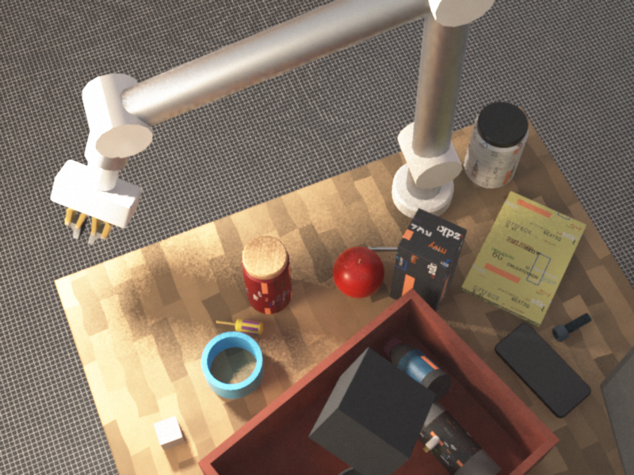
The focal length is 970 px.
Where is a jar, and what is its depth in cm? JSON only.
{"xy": [496, 144], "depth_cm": 152.4}
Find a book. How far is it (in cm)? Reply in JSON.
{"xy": [524, 258], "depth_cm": 157.8}
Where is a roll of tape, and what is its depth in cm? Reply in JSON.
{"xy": [223, 344], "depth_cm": 150.6}
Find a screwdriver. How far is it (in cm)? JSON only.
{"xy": [246, 326], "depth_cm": 152.0}
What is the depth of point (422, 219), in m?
1.41
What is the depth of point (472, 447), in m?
1.40
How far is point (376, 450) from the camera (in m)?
1.26
